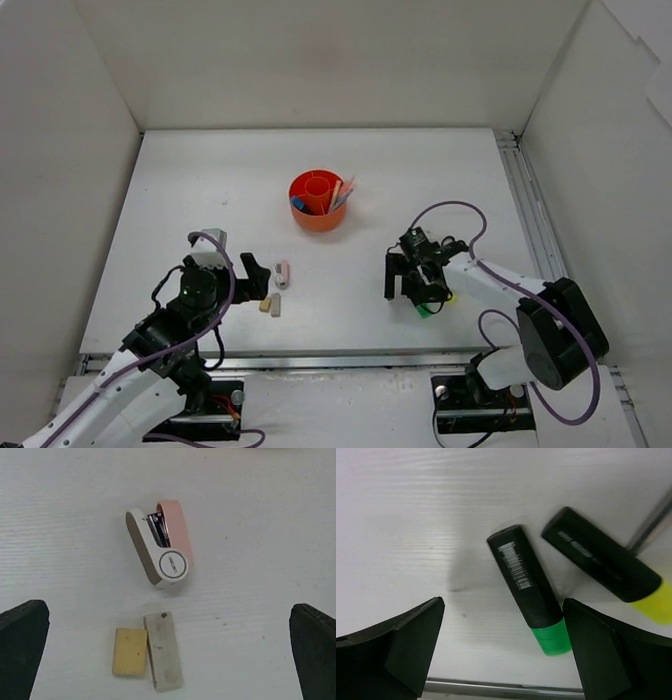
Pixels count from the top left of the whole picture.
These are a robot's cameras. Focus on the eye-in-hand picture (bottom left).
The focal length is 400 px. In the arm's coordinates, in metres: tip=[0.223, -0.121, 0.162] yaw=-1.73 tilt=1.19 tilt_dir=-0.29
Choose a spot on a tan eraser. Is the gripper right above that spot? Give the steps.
Tan eraser: at (129, 651)
Going straight down, the gripper lands at: (107, 643)
Gap right in the picture ≈ 0.014 m
Gap up in the picture ≈ -0.006 m
Picture right, in the arm's axes = (cos(yaw), sin(yaw)) = (cos(-1.73), sin(-1.73)) = (-0.159, -0.987)
Picture up, in the arm's axes = (-sin(yaw), cos(yaw)) = (0.987, -0.159)
Move = gap right × picture right + gap up × picture up = 0.014 × (-0.159, -0.987) + (-0.006) × (0.987, -0.159) = (-0.008, -0.013) m
New position = tip + move = (0.223, -0.121) + (-0.008, -0.013) = (0.215, -0.134) m
Length of the move = √((-0.008)² + (-0.013)²) = 0.015 m
Lined up (within 0.02 m)? 0.015 < 0.02, so yes
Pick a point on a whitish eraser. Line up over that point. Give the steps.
Whitish eraser: at (164, 650)
Going straight down, the gripper lands at: (107, 643)
Gap right in the picture ≈ 0.040 m
Gap up in the picture ≈ -0.005 m
Picture right, in the arm's axes = (cos(yaw), sin(yaw)) = (cos(-1.73), sin(-1.73)) = (-0.159, -0.987)
Picture up, in the arm's axes = (-sin(yaw), cos(yaw)) = (0.987, -0.159)
Move = gap right × picture right + gap up × picture up = 0.040 × (-0.159, -0.987) + (-0.005) × (0.987, -0.159) = (-0.011, -0.039) m
New position = tip + move = (0.223, -0.121) + (-0.011, -0.039) = (0.212, -0.160) m
Length of the move = √((-0.011)² + (-0.039)²) = 0.041 m
Lined up before the move (within 0.02 m)? 0.041 ≥ 0.02, so no
